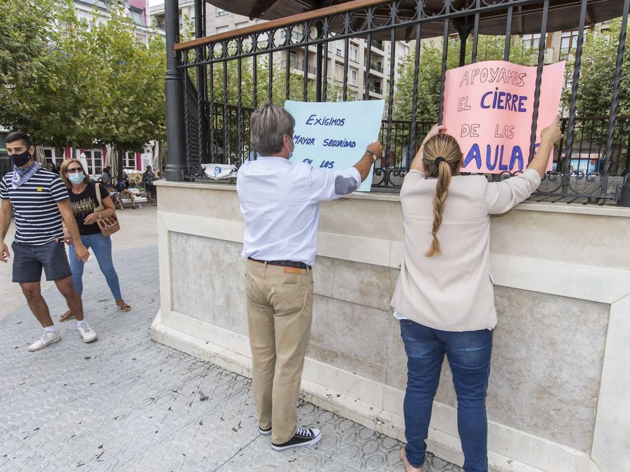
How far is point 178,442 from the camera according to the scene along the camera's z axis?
2.88 meters

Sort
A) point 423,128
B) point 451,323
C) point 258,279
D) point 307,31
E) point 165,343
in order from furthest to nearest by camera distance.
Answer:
point 423,128
point 165,343
point 307,31
point 258,279
point 451,323

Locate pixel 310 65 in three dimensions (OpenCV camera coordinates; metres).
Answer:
(-0.47, -15.26, 38.35)

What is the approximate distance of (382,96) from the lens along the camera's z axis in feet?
160

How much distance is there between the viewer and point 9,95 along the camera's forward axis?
13947 mm

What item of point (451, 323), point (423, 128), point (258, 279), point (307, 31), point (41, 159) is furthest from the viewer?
point (41, 159)

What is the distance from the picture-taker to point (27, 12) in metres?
12.3

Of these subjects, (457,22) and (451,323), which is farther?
(457,22)

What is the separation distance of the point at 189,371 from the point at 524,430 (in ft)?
8.76

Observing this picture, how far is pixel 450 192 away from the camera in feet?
7.09

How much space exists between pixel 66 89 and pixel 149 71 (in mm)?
3840

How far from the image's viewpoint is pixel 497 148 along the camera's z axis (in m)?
2.60

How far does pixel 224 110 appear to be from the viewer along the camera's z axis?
142 inches

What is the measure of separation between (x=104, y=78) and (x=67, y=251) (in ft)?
38.3

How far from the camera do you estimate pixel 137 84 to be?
1756cm

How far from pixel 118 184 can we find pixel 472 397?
831 inches

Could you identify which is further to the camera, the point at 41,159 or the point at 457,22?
the point at 41,159

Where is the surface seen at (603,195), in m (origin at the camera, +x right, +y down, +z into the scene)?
(1.59, -0.22, 2.41)

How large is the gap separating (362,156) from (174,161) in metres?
2.15

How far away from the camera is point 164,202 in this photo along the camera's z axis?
4.21 m

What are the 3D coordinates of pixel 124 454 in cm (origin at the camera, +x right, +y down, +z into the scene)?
(-125, 143, 276)

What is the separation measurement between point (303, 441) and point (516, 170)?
86.5 inches

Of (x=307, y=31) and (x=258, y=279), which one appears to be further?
(x=307, y=31)
